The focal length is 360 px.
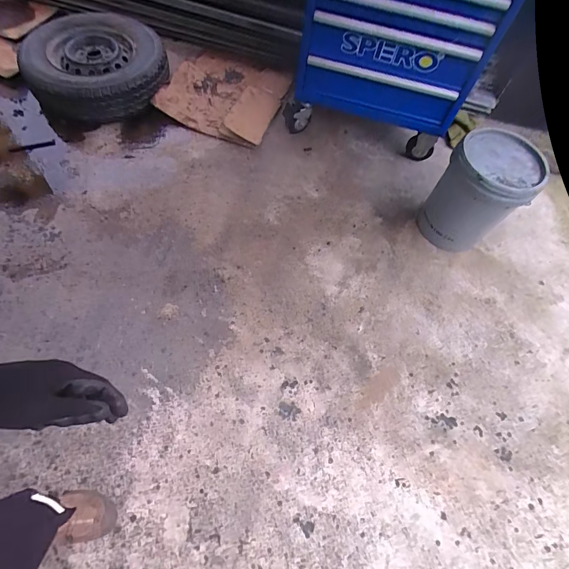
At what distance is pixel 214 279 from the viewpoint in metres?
1.300

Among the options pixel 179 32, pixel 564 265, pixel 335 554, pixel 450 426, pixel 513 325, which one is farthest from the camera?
pixel 179 32

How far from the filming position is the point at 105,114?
1.537m

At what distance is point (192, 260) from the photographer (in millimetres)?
1316

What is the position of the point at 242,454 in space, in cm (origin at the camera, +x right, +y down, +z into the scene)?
(-12.4, 49.9, 105.5)

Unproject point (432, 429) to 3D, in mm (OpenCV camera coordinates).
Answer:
(464, 455, 1138)

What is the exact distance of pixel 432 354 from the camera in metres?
1.244

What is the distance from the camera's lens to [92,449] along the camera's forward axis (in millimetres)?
1025

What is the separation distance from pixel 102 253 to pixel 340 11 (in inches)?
45.36

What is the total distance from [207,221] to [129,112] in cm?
62.1

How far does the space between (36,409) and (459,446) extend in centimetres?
116.1

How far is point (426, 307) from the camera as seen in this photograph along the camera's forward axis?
4.314 feet

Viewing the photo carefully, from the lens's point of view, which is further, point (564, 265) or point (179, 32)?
point (179, 32)

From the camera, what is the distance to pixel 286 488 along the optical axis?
1030 mm

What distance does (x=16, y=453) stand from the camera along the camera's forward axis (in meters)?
1.006

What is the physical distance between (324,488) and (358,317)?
54.8 cm

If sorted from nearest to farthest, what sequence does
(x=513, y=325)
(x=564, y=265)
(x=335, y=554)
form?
(x=335, y=554)
(x=513, y=325)
(x=564, y=265)

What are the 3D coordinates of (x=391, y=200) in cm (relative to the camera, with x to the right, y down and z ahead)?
(44.8, -35.2, 150.6)

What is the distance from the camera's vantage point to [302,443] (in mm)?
1087

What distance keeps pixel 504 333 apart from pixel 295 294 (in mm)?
761

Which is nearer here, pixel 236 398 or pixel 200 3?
pixel 236 398

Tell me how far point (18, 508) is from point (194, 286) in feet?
2.541

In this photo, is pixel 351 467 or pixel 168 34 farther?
pixel 168 34
